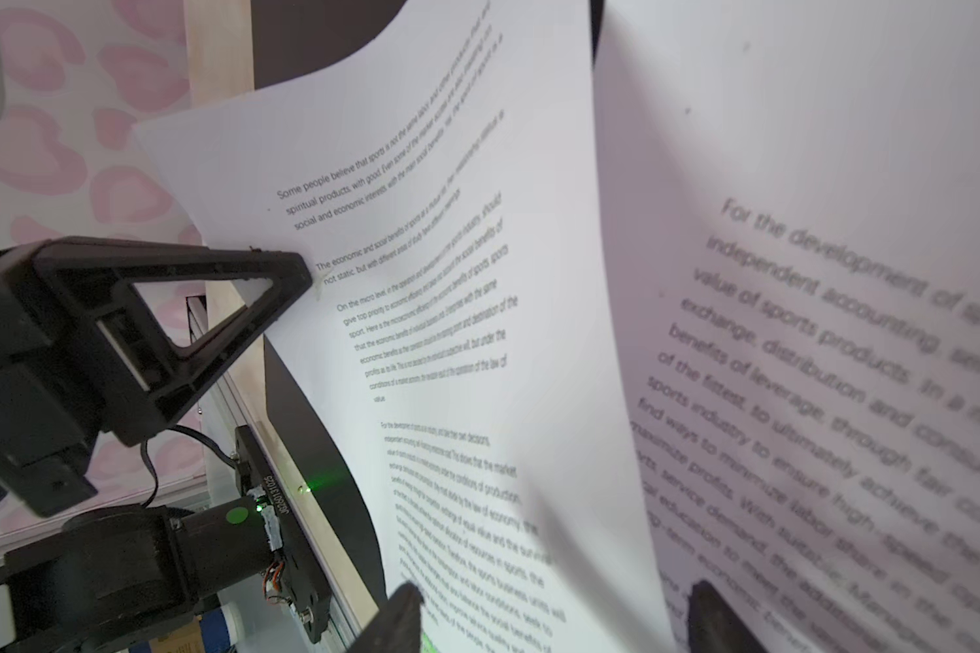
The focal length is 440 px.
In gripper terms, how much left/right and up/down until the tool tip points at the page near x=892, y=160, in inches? right by 2.2in and up by 3.2in
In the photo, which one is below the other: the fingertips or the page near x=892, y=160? the fingertips
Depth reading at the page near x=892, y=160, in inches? approximately 2.8in
